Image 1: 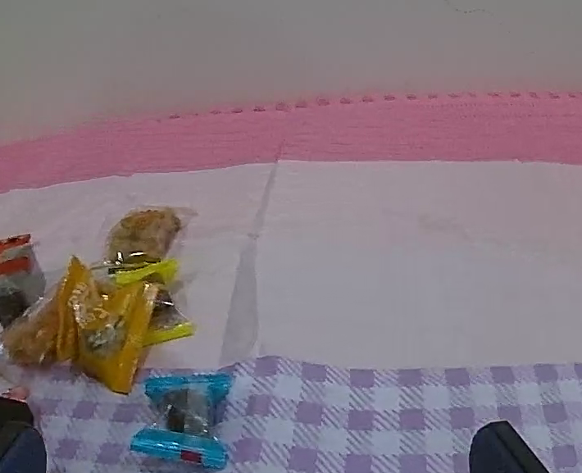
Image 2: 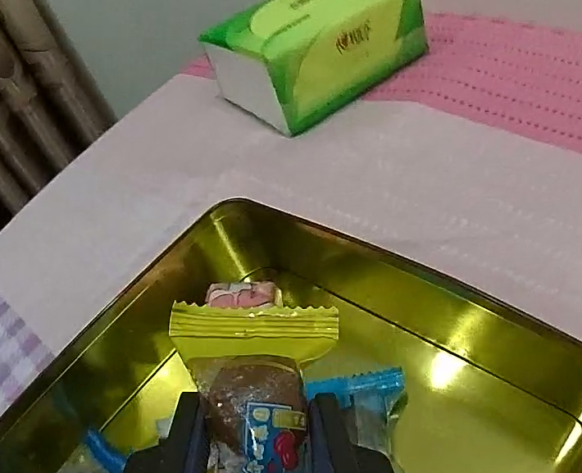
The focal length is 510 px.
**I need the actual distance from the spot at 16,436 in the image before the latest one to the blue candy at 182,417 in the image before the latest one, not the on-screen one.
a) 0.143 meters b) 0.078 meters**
a) 0.143 meters

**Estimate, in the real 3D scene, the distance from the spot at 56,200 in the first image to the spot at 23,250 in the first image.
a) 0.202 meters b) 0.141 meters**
b) 0.141 meters

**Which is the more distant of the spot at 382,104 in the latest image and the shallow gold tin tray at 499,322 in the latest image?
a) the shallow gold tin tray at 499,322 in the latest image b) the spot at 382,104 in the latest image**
b) the spot at 382,104 in the latest image

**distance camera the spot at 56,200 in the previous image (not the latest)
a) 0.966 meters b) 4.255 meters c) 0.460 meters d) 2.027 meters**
c) 0.460 meters

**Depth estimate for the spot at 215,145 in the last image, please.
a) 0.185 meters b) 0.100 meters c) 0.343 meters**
c) 0.343 meters

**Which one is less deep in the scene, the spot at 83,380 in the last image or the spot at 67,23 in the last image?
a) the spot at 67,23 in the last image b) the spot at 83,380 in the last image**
b) the spot at 83,380 in the last image

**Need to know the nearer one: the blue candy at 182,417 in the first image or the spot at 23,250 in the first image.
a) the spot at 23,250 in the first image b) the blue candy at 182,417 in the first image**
b) the blue candy at 182,417 in the first image

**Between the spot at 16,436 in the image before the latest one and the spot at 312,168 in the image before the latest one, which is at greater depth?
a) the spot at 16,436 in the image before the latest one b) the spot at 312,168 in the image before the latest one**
b) the spot at 312,168 in the image before the latest one

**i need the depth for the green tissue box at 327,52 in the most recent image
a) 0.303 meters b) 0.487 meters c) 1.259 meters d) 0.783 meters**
a) 0.303 meters

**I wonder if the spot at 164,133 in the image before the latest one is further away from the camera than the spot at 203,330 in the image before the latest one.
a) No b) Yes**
b) Yes

